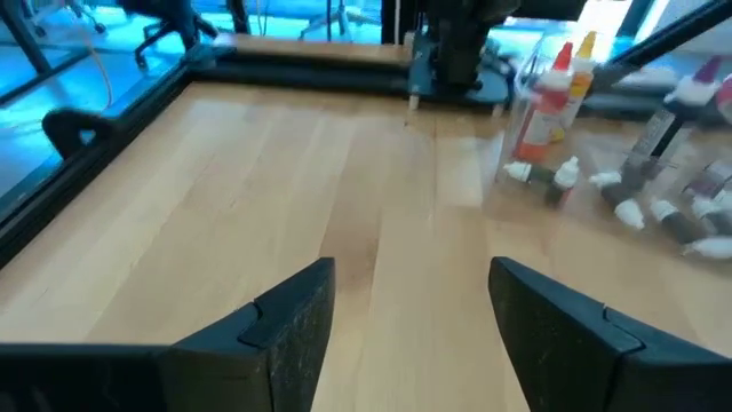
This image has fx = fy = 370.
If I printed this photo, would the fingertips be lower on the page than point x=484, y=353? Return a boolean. False
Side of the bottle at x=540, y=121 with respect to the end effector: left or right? right
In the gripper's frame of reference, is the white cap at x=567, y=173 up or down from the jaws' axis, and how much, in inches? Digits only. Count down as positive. 1
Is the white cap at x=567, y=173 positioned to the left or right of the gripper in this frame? right
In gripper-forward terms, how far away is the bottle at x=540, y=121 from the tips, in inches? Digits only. 10
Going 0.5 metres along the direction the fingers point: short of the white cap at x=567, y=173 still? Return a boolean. False
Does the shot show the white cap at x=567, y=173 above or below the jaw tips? Above
